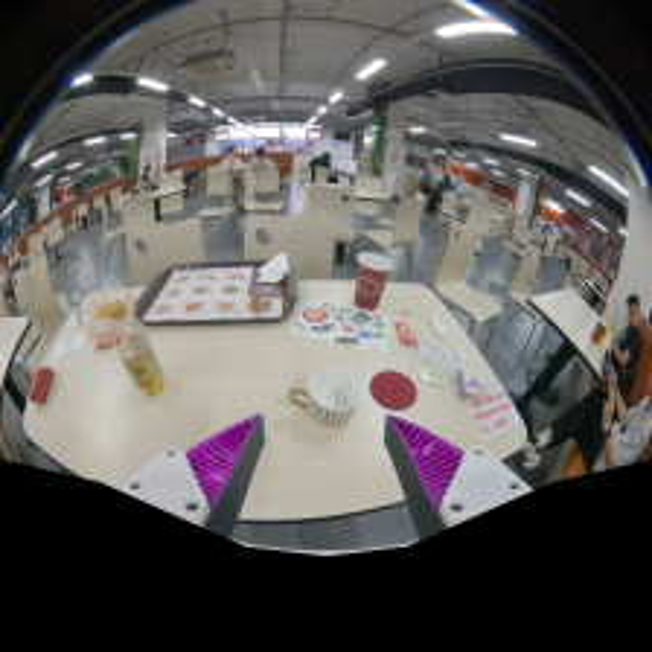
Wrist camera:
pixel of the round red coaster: (394,388)
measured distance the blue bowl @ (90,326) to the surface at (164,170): No blue bowl in this image.
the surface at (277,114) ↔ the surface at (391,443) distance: 838.5 cm.
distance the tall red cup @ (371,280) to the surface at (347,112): 796.4 cm.
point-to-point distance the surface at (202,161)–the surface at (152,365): 704.4 cm.
